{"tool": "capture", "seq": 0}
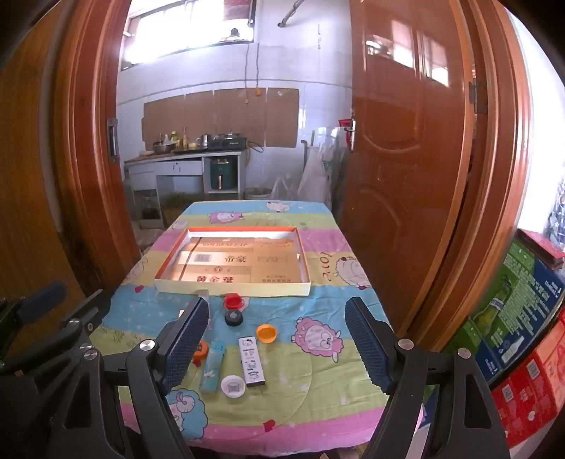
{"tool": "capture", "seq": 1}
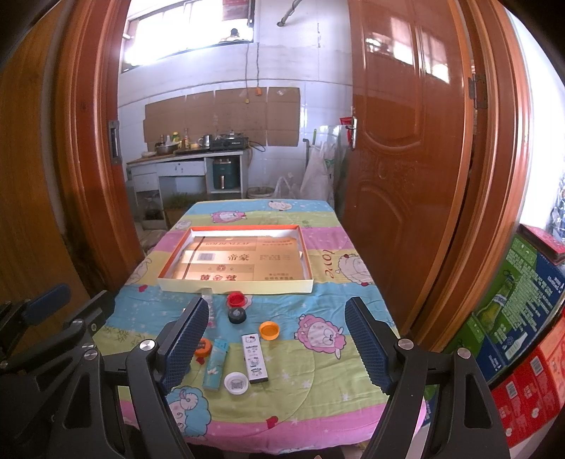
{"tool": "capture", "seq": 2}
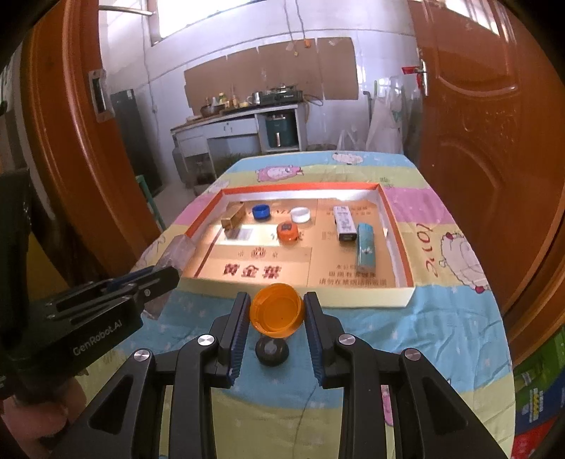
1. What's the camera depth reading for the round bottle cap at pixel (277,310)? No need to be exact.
12 centimetres
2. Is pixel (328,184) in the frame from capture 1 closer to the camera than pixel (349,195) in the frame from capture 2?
nope
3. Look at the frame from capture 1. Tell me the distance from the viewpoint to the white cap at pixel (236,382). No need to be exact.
24 centimetres
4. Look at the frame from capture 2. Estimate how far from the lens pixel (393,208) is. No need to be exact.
34 centimetres
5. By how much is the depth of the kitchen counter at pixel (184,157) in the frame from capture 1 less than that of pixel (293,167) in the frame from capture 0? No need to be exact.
56 centimetres
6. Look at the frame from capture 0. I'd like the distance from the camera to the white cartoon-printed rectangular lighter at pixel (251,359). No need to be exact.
26 centimetres
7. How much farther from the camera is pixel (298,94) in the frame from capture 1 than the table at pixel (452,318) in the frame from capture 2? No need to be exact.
172 centimetres
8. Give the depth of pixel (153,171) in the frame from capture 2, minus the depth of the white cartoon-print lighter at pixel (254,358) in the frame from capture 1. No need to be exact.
219 centimetres
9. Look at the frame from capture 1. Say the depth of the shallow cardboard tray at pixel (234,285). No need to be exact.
38 centimetres
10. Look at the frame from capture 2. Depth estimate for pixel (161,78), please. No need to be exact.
178 centimetres
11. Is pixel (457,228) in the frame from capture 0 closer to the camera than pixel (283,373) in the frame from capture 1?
nope
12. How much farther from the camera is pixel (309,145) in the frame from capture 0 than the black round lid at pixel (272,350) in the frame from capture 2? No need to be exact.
197 centimetres
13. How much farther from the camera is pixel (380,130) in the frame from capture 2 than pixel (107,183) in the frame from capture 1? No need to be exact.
87 centimetres
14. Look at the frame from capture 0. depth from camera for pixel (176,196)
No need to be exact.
212 centimetres
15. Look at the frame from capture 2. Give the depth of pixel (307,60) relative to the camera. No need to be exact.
148 centimetres
